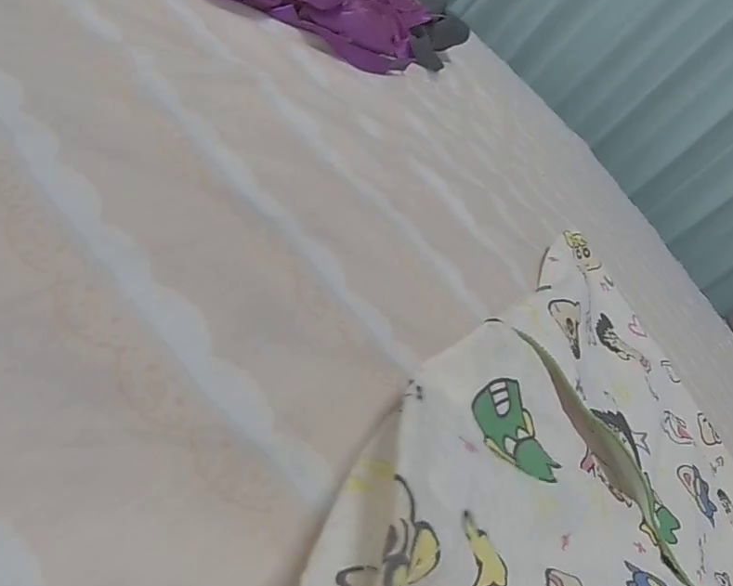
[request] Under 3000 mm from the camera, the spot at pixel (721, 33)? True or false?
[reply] True.
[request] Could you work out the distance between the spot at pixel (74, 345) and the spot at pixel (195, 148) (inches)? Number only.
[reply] 4.4
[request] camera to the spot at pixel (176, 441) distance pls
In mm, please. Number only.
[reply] 114
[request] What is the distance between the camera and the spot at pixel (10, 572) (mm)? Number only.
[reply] 74
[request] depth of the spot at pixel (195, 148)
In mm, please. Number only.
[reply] 196
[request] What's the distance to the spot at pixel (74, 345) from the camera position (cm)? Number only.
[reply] 11.3
